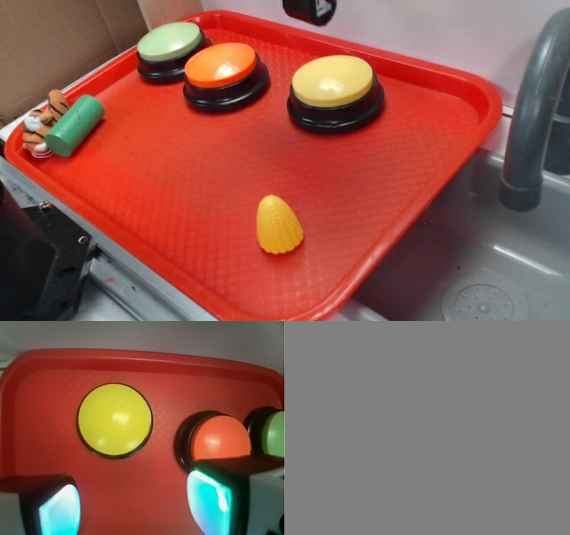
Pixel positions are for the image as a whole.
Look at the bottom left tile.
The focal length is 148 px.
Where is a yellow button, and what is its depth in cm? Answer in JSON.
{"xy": [115, 419], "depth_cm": 14.2}
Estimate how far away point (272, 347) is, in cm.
14.7
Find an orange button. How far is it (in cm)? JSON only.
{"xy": [221, 438], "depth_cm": 15.5}
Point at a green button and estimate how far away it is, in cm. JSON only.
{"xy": [272, 433], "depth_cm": 16.7}
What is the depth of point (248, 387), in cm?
19.9
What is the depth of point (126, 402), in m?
0.14
